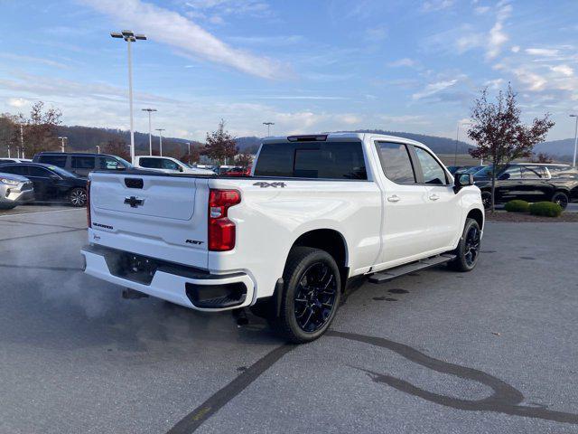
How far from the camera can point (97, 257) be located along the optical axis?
14.1ft

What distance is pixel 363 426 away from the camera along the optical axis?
9.60 ft

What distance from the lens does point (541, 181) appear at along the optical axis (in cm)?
1664

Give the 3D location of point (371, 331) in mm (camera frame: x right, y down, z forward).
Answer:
(792, 1094, 4578)

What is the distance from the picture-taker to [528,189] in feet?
54.4

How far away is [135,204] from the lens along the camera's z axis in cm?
397

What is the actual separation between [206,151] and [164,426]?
48588mm

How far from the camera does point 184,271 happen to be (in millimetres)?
3582

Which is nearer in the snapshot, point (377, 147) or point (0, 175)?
point (377, 147)

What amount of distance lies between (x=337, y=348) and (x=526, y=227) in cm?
1009

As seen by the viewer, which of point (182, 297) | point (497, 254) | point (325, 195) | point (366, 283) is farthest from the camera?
point (497, 254)

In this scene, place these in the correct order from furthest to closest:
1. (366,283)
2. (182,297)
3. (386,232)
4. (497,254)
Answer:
(497,254), (366,283), (386,232), (182,297)

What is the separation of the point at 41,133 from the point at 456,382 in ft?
140

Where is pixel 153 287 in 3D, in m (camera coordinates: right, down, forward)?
(-1.06, 0.55, 3.74)

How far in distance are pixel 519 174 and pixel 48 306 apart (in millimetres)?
15828

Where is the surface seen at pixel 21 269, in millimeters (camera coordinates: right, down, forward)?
(-3694, 729, 6594)

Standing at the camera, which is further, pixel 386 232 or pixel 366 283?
pixel 366 283

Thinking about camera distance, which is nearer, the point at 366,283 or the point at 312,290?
the point at 312,290

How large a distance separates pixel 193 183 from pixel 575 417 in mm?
2991

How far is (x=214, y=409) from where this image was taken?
308 cm

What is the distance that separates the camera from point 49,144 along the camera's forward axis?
136 ft

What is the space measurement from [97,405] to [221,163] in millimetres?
49710

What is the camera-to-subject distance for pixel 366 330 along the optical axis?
4.60 metres
